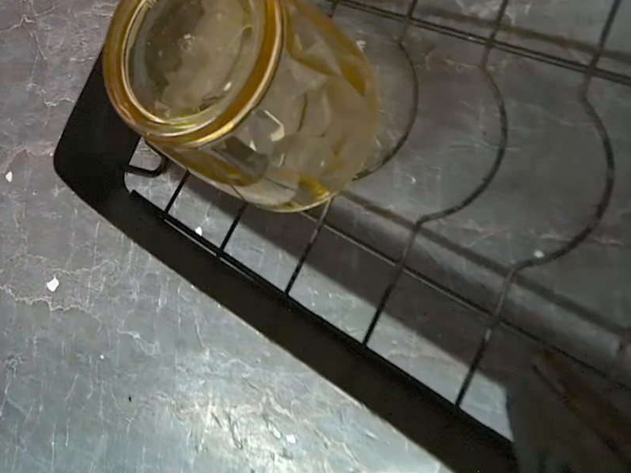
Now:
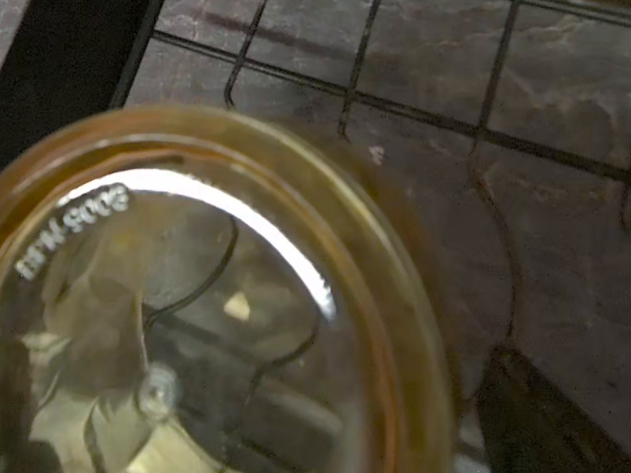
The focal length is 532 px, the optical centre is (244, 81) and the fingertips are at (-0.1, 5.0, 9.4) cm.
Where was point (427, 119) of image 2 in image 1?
[379, 11]
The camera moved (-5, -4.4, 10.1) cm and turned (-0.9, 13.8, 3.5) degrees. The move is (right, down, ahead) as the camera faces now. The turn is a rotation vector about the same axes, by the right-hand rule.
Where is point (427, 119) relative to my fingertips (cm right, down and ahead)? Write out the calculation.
Match in image 1: (379, 11)
Lens distortion: small
Without the rotation = (379, 11) rotated by (0.9, -13.8, -3.5) degrees = (244, 1)
Disparity in x = 244 − 427 = -183 px
Pixels from centre = 244 − 244 = 0 px
Depth = (focal length × move right − pixels from centre × move ahead) ÷ disparity = (532 × (-5) − 0 × 10.1) ÷ (-183) = (-2660 − 0) ÷ (-183) = -2660 ÷ (-183) = 14.5 cm
Right of the camera = (x − centre x) × depth ÷ focal length = (427 − 244) × 14.5 ÷ 532 = 5.0 cm
Down from the camera = (y − centre y) × depth ÷ focal length = (119 − 81) × 14.5 ÷ 532 = 1.0 cm
From the fingertips = (right, down, depth) − fingertips = (5.0, 1.0, 14.5) − (-0.1, 5.0, 9.4) = (5.1, -4.0, 5.1) cm
Between the fingers? no
